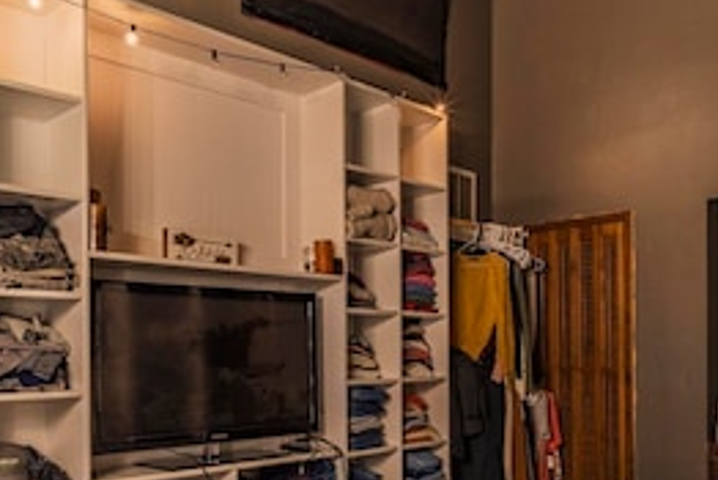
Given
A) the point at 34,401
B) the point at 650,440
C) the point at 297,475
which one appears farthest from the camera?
the point at 650,440

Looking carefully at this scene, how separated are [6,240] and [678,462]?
2.84m

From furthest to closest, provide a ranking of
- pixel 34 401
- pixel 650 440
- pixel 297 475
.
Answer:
1. pixel 650 440
2. pixel 297 475
3. pixel 34 401

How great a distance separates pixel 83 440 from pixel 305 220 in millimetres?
1281

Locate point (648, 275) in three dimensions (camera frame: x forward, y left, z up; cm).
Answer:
(363, -136, -18)

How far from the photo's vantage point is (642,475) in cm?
351

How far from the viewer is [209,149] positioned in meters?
3.08

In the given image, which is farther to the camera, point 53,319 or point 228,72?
point 228,72

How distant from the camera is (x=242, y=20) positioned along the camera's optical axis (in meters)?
3.25

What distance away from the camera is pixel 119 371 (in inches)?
98.6

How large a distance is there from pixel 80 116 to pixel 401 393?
1.62m

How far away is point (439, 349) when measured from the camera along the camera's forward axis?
3.46 m

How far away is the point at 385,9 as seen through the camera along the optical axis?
12.4 feet

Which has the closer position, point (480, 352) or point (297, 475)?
point (297, 475)

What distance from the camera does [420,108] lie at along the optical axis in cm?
353

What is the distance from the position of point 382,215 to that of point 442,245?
1.36 feet

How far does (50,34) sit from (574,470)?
292cm

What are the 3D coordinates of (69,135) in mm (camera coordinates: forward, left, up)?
(2520, 854, 290)

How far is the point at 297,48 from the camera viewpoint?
11.2 ft

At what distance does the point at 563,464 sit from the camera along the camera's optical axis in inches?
151

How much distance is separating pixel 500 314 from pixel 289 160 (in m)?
1.18

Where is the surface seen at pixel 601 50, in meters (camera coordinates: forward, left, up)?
(3.99, -1.20, 0.90)

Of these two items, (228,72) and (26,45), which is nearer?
(26,45)
